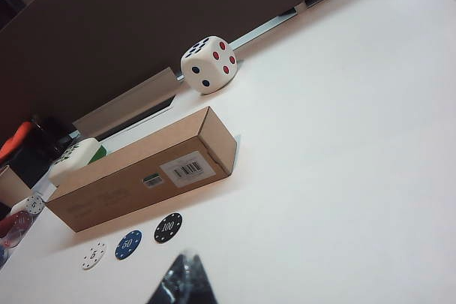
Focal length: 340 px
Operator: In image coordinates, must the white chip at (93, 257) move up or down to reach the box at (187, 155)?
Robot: up
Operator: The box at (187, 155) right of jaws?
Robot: no
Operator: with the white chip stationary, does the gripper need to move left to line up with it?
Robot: yes
